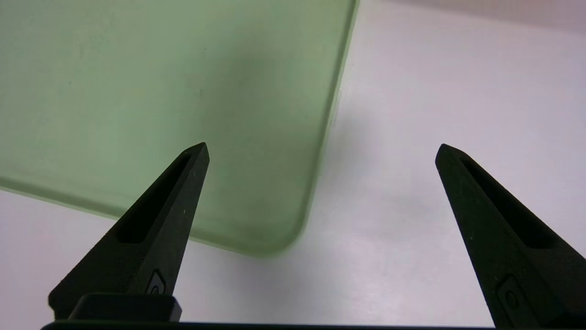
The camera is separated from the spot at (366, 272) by 233 millimetres.
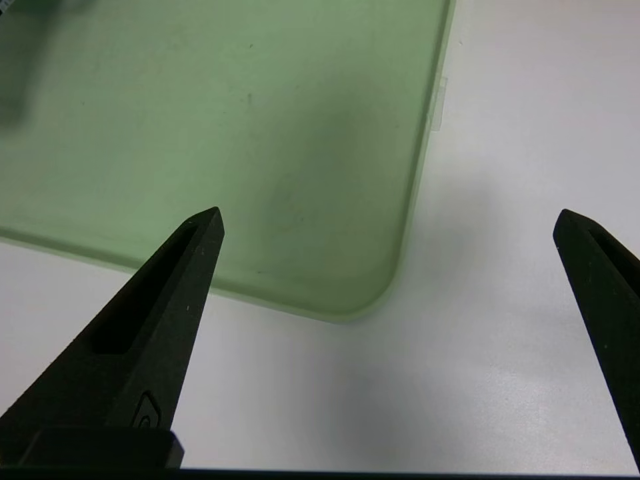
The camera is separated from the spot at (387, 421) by 221 millimetres.
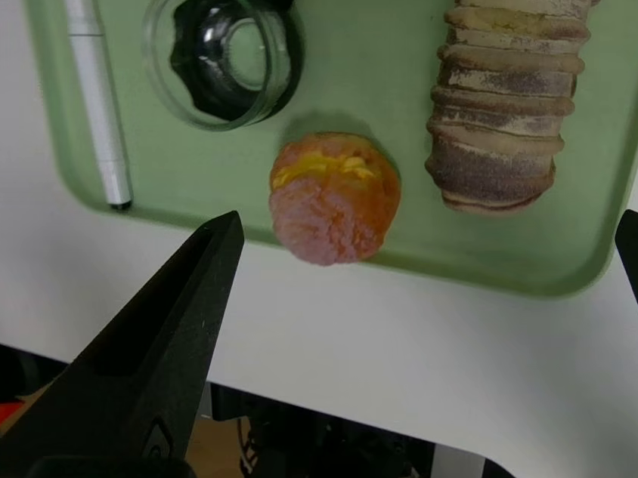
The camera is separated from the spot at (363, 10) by 278 millimetres.
